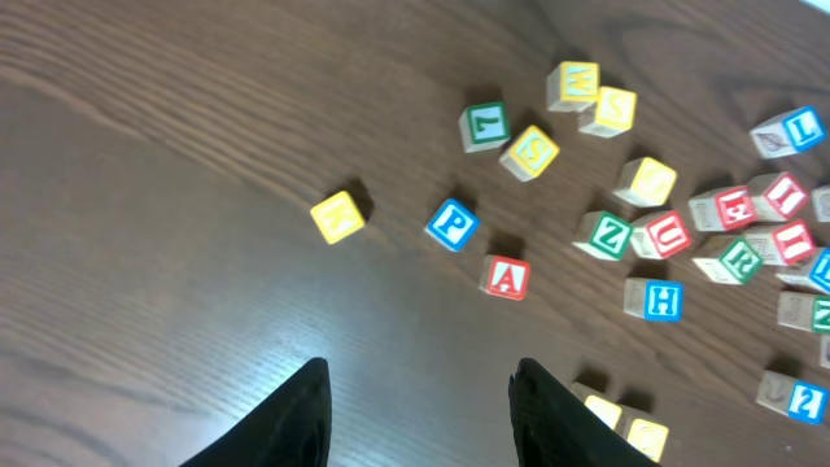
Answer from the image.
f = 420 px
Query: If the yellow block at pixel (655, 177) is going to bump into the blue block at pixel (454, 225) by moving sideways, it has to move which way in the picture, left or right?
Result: Left
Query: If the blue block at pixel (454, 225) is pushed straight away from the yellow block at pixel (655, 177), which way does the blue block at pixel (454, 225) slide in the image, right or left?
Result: Left
